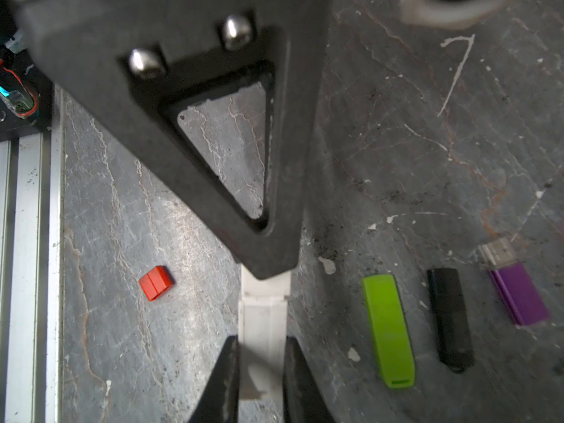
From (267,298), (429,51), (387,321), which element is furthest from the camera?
(429,51)

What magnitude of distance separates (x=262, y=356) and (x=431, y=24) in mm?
247

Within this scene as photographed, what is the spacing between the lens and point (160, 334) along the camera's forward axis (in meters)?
0.157

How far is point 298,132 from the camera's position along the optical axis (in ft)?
0.220

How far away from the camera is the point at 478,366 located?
0.151m

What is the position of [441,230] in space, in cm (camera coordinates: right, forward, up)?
(10.4, 16.6, -1.2)

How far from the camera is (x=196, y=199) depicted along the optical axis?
0.067 meters

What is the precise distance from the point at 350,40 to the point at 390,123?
7.3cm

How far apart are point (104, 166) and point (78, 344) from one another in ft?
0.404

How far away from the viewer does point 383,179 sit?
0.173 metres

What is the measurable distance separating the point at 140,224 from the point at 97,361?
9.1 cm

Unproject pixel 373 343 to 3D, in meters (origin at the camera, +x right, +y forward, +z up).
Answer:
(0.056, 0.154, -0.077)

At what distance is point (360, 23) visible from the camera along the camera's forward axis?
0.198 meters

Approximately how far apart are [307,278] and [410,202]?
8.5 cm

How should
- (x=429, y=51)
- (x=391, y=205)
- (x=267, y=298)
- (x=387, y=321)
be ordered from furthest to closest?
(x=429, y=51)
(x=391, y=205)
(x=387, y=321)
(x=267, y=298)

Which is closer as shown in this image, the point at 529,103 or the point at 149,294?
the point at 149,294

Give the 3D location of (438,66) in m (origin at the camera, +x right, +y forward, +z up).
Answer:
(0.116, 0.188, 0.101)

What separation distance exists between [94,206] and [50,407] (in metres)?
0.131

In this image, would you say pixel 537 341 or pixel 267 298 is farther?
pixel 537 341

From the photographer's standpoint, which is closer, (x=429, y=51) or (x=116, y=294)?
(x=116, y=294)

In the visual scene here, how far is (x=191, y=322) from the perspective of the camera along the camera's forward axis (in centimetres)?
15.8

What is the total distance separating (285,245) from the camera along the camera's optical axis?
3.13 inches

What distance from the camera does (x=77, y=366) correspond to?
0.155m
